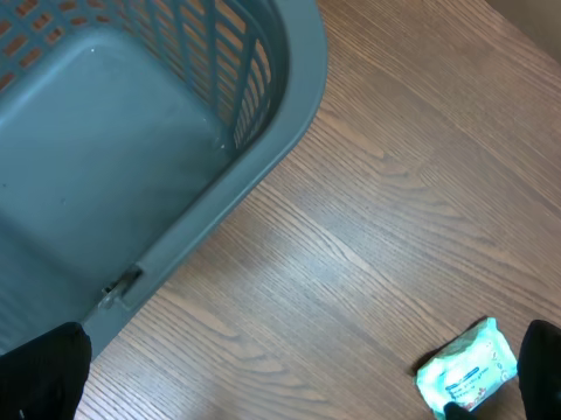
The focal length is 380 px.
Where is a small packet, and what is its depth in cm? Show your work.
Location: (470, 368)
Edge pixels: (448, 344), (487, 397)
Apparent size = sqrt((487 - 448)^2 + (397 - 344)^2) = 66 px
Actual size ≈ 7.5 cm
Depth = focal length * actual size / apparent size = 380 * 7.5 / 66 = 43.2 cm
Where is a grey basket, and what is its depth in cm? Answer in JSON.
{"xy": [115, 110], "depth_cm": 43.9}
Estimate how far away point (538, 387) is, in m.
0.089
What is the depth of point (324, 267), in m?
0.462
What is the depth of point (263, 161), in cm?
17.6
